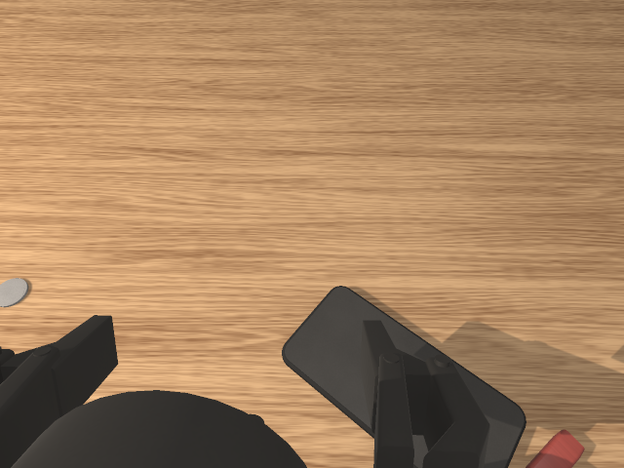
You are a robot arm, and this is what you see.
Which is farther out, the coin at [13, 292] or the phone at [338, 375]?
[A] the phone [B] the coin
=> B
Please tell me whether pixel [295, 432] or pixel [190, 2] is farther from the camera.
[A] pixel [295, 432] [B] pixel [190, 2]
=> B
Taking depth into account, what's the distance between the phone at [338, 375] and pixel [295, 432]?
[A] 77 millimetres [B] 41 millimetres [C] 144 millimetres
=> B
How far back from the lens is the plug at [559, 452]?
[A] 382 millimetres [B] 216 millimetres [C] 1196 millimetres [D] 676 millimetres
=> B
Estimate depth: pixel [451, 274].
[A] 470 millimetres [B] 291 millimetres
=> B
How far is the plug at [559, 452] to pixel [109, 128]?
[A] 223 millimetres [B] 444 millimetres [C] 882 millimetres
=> B
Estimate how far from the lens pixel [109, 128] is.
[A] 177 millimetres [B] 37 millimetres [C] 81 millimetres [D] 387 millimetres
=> D
